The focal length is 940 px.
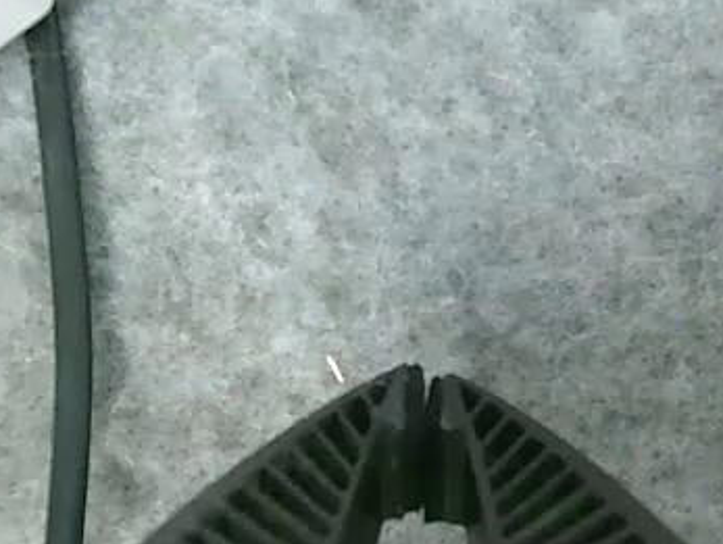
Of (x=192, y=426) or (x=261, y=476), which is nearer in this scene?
(x=261, y=476)

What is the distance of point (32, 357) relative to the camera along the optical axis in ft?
0.483

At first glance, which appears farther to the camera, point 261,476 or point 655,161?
point 655,161

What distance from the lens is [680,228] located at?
0.134m

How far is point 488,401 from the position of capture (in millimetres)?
118

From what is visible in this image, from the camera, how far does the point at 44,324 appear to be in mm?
147

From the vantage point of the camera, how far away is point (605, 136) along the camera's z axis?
0.137 m

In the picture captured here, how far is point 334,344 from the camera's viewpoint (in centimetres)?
14.0

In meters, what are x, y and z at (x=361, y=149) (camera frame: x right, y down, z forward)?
(0.000, -0.019, 0.142)

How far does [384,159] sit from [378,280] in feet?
0.060

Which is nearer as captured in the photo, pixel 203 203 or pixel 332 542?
pixel 332 542

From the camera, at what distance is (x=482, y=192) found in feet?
0.455

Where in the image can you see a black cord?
(63, 267)

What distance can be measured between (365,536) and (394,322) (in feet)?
0.121

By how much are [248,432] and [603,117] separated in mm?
70

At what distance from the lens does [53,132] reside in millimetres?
147

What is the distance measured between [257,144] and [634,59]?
0.058 metres

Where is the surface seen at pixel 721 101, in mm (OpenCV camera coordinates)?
(54, -26, 134)
